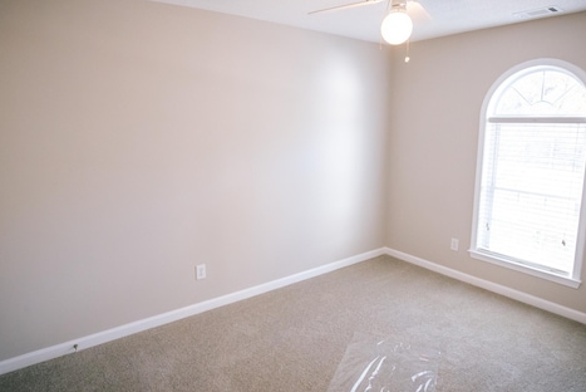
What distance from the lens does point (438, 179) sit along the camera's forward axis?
3994 mm

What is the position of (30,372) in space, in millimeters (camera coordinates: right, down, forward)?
(-1744, 1166, 2441)

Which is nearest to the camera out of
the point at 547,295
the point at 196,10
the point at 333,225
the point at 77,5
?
the point at 77,5

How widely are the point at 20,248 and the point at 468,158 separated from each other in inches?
154

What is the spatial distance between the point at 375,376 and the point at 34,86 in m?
2.92

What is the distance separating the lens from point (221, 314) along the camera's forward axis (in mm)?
3205

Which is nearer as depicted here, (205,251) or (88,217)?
(88,217)

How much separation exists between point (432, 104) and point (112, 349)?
3.77 m

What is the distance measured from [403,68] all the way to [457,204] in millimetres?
1661

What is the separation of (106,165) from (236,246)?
1.33m

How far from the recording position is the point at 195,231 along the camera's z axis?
3.09 meters

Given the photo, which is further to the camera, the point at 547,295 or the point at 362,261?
the point at 362,261

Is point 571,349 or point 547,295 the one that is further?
point 547,295

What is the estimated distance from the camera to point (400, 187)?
438cm

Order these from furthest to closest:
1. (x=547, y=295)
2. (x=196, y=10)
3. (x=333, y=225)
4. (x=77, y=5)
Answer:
(x=333, y=225)
(x=547, y=295)
(x=196, y=10)
(x=77, y=5)

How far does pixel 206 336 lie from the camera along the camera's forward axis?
2885 mm

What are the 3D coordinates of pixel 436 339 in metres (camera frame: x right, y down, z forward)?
(1.11, 1.11, 2.86)

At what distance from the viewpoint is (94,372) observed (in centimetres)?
246

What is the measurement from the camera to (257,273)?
3568mm

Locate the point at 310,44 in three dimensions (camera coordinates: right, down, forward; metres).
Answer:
(0.17, -1.50, 3.50)

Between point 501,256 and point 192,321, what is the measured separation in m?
2.98

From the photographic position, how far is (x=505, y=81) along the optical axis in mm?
3347

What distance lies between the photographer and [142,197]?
278cm
